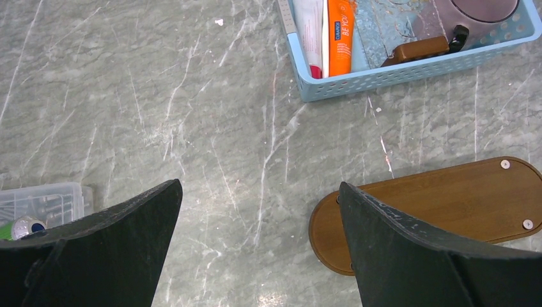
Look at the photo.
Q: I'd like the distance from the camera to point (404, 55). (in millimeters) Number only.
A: 309
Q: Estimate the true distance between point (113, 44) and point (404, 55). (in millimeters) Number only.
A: 385
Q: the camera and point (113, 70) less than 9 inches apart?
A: no
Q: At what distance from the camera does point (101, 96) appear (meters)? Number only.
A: 0.373
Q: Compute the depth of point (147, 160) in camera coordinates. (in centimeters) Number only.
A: 36.0
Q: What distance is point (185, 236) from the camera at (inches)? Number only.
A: 13.6
